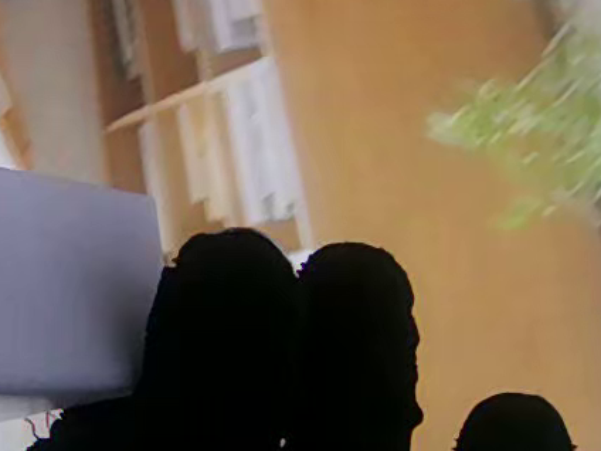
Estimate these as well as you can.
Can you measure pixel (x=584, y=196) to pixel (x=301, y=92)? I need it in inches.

6.7 in

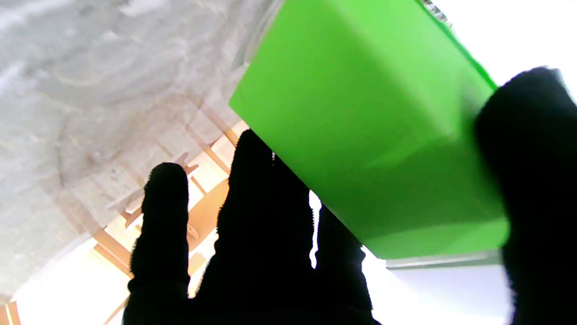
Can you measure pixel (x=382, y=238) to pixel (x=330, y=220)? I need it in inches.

1.1 in

